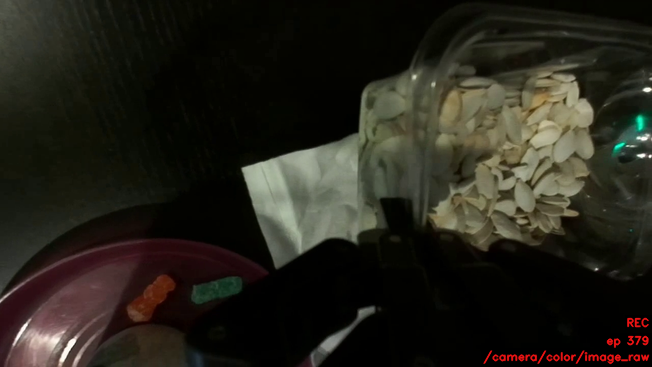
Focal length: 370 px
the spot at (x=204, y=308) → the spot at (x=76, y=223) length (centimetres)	8.2
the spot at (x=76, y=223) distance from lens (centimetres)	19.4
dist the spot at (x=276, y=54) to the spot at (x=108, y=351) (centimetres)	18.0
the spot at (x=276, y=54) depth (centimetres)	21.2
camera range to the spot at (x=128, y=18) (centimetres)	18.4
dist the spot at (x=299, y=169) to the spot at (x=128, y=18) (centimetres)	11.5
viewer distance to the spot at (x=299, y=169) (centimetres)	21.8
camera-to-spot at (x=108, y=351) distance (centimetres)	18.9
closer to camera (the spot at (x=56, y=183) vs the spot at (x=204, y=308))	spot at (x=56, y=183)
